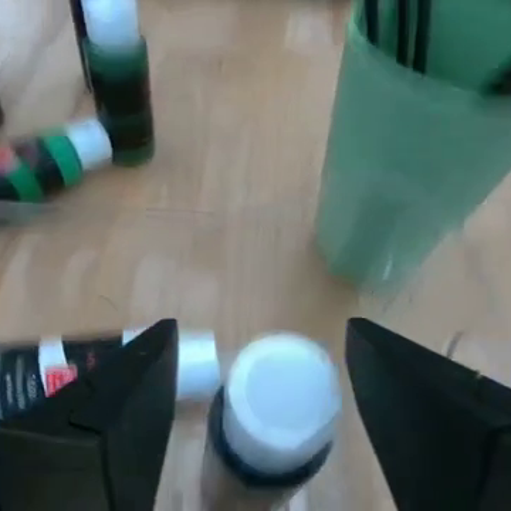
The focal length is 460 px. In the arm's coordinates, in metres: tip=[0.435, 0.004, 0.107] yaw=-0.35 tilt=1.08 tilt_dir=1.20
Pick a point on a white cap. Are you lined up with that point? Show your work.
White cap: at (87, 134)
Where the gripper would land if lowered straight down: (232, 474)
Error right in the image ≈ -0.084 m
Error up in the image ≈ 0.175 m
Image right, in the arm's axes = (cos(yaw), sin(yaw)) = (cos(-0.35), sin(-0.35)) = (0.939, -0.343)
Image up, in the arm's axes = (-sin(yaw), cos(yaw)) = (0.343, 0.939)
Move = error right × image right + error up × image up = -0.084 × (0.939, -0.343) + 0.175 × (0.343, 0.939) = (-0.019, 0.193) m
Goal = tip + move = (0.435, 0.004) + (-0.019, 0.193) = (0.416, 0.197) m
Distance to move = √((-0.019)² + 0.193²) = 0.194 m
Lined up (within 0.02 m)? 0.194 ≥ 0.02, so no
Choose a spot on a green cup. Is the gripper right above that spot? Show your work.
Green cup: at (430, 139)
Where the gripper would land if lowered straight down: (232, 474)
Error right in the image ≈ 0.064 m
Error up in the image ≈ 0.076 m
Image right, in the arm's axes = (cos(yaw), sin(yaw)) = (cos(-0.35), sin(-0.35)) = (0.939, -0.343)
Image up, in the arm's axes = (-sin(yaw), cos(yaw)) = (0.343, 0.939)
Move = error right × image right + error up × image up = 0.064 × (0.939, -0.343) + 0.076 × (0.343, 0.939) = (0.086, 0.049) m
Goal = tip + move = (0.435, 0.004) + (0.086, 0.049) = (0.521, 0.053) m
Distance to move = √(0.086² + 0.049²) = 0.099 m
Lined up (within 0.02 m)? 0.099 ≥ 0.02, so no
